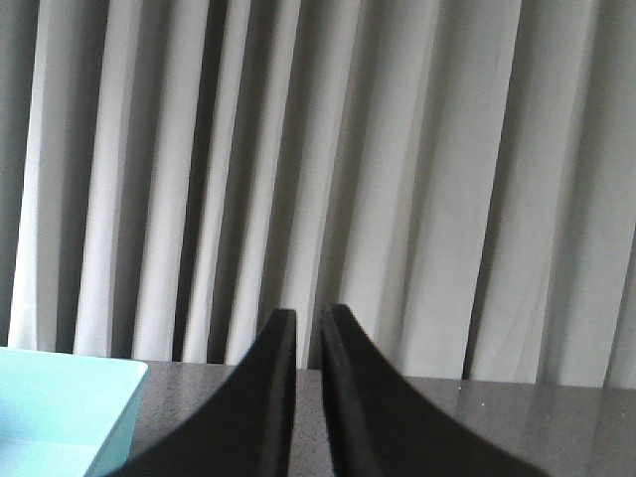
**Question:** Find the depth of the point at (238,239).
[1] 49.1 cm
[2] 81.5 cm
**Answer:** 2

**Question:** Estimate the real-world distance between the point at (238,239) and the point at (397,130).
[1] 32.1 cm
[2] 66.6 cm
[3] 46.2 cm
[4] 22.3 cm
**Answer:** 1

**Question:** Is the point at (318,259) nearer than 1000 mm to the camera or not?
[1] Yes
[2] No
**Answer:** 1

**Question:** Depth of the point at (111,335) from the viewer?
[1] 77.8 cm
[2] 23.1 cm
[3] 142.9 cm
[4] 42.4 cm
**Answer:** 1

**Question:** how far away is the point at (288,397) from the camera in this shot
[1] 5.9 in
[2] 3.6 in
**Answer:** 2

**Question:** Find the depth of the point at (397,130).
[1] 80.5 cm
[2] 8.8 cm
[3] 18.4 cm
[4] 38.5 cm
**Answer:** 1

